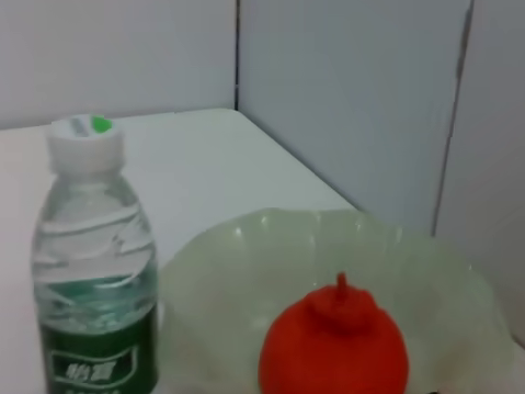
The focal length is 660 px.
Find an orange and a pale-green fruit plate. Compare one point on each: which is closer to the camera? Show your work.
Orange: at (334, 357), depth: about 36.8 cm
Pale-green fruit plate: at (457, 304), depth: about 43.9 cm
Comparison: 36.8 < 43.9
Answer: orange
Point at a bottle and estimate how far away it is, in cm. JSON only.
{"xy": [95, 296], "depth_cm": 31.6}
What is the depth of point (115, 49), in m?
0.76
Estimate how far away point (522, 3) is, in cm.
42.2
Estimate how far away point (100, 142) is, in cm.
29.8
